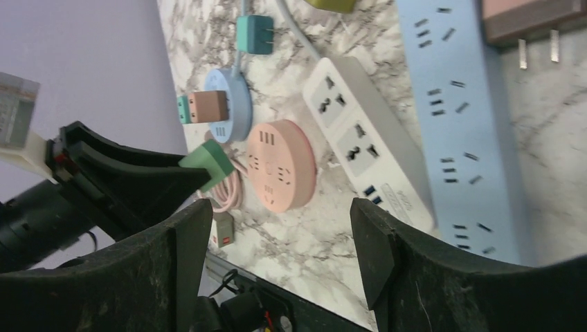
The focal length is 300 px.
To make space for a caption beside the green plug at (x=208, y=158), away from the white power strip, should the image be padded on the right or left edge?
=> left
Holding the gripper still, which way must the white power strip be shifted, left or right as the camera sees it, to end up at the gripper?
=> left
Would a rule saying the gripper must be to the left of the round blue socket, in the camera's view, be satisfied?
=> no
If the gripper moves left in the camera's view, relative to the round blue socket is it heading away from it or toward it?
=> toward it
